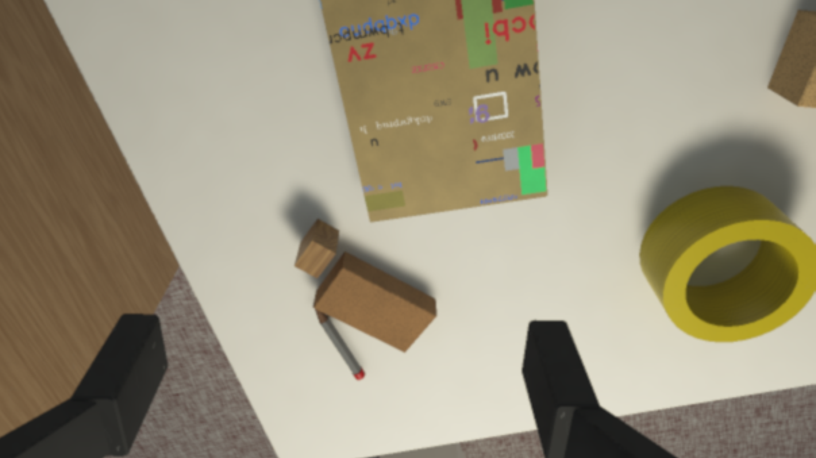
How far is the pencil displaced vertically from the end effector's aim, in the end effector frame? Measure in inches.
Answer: 9.5 inches down.
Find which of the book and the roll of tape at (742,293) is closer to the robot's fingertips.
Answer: The book.
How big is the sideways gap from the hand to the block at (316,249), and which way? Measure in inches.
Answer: 1.6 inches left.
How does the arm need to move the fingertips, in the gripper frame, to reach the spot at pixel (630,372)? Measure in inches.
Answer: 8.8 inches right, 10.9 inches down, 10.9 inches forward.
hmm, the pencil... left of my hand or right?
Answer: Left.
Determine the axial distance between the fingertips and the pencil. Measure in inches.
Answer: 10.6 inches.
